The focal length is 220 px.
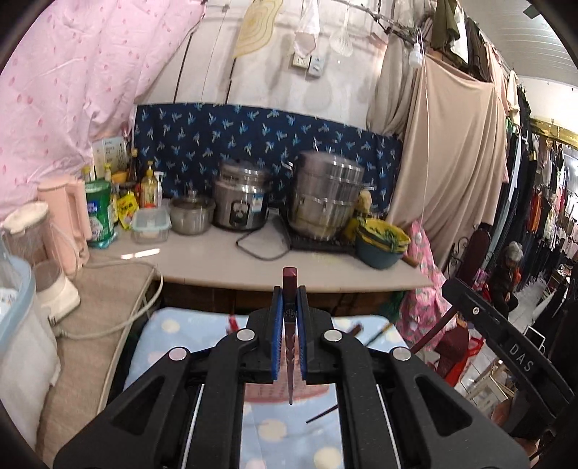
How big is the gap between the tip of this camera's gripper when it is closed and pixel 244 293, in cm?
64.5

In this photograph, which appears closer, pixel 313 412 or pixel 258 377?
pixel 258 377

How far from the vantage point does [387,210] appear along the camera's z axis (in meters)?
1.153

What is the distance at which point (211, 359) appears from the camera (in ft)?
0.203

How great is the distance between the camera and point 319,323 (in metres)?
0.088

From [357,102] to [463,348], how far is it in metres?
1.535

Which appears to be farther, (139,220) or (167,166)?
(167,166)

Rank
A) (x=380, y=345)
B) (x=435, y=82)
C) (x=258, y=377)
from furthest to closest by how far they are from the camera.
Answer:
(x=435, y=82)
(x=380, y=345)
(x=258, y=377)

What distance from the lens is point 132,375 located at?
28.9cm

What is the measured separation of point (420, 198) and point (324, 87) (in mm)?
830

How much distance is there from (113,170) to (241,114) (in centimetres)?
66.0

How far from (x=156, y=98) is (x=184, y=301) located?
103.4 cm

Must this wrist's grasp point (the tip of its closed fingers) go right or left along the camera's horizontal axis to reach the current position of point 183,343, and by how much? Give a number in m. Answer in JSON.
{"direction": "left", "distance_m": 0.238}

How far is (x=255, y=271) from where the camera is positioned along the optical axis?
680 millimetres

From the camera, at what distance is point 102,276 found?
42.1 cm

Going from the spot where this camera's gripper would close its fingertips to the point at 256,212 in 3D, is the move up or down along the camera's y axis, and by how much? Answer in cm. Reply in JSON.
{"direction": "up", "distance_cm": 12.0}

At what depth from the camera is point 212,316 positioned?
51.1cm

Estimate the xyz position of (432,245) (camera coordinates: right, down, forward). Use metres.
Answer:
(0.962, 0.083, 1.272)

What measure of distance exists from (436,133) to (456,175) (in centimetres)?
29.2

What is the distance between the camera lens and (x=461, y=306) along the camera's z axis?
12.1cm

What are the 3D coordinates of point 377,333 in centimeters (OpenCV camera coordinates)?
(25.0, 28.6, 55.1)

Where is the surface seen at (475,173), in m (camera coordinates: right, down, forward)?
(1.131, -0.366, 0.964)

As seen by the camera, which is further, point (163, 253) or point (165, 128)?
point (165, 128)

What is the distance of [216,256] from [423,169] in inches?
44.50

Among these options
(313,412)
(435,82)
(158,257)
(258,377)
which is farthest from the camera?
(435,82)

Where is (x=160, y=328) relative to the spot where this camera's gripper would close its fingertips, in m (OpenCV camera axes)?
(-0.306, 0.192, 0.296)

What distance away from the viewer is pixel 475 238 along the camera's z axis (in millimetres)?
1094
